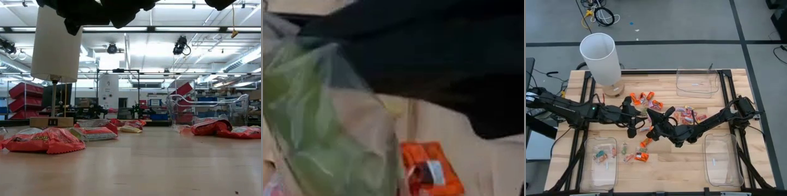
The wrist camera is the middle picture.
Q: Distance of the green wrapped candy @ (x=332, y=143) from the lens?
A: 80 millimeters.
Q: Distance of pixel (x=369, y=55) from the lens?
A: 88 millimeters.
Q: Distance of pixel (x=461, y=180) from the lens?
A: 429 millimeters.
Q: Distance of pixel (x=283, y=124) from the lens?
A: 80 millimeters.
Q: Distance of pixel (x=452, y=35) from the lens?
A: 95 millimeters.
Q: Distance of pixel (x=373, y=142) from the lens?
A: 84 millimeters.
Q: Guess how far pixel (x=341, y=151) is from the lens.
A: 80 millimeters.
